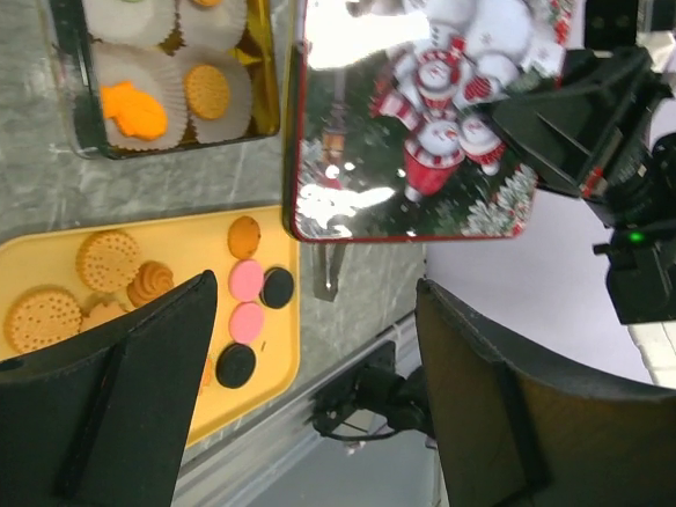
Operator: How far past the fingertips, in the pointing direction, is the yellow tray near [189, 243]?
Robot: Still 17.6 centimeters.
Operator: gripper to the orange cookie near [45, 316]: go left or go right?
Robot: Hmm, left.
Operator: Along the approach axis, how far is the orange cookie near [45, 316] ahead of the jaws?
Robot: 7.1 centimeters in the pointing direction.
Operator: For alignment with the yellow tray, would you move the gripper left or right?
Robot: That's left.
